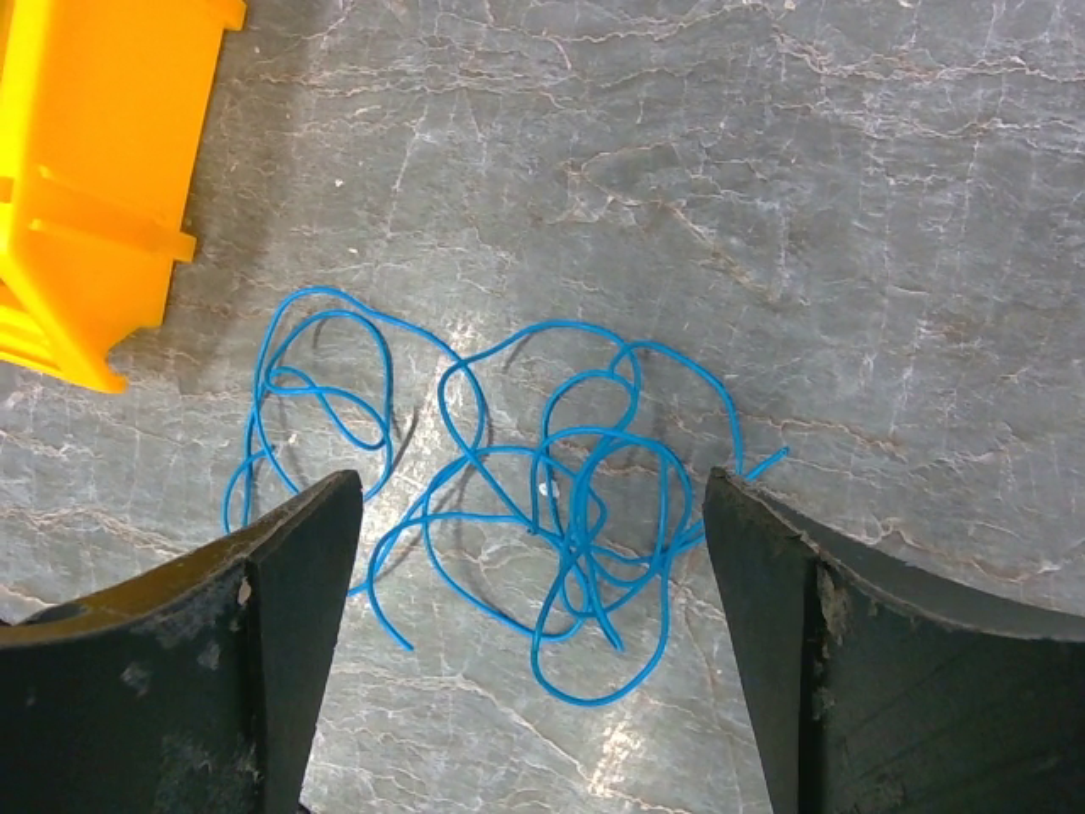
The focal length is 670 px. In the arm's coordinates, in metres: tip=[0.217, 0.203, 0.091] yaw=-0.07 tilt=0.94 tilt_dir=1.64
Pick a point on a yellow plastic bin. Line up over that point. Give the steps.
Yellow plastic bin: pixel (104, 77)
Going straight down, the gripper lands at: (574, 470)
Error right in the image ≈ -0.139 m
Error up in the image ≈ 0.126 m
Image right, in the arm's axes = (cos(yaw), sin(yaw)) = (cos(-0.07), sin(-0.07)) = (0.998, -0.070)
Image up, in the arm's axes = (-sin(yaw), cos(yaw)) = (0.070, 0.998)
Move = error right × image right + error up × image up = -0.139 × (0.998, -0.070) + 0.126 × (0.070, 0.998) = (-0.130, 0.135) m
New position = tip + move = (0.217, 0.203) + (-0.130, 0.135) = (0.087, 0.338) m
Distance to move = √((-0.130)² + 0.135²) = 0.187 m
Lined up before moving (within 0.02 m)? 0.187 ≥ 0.02, so no
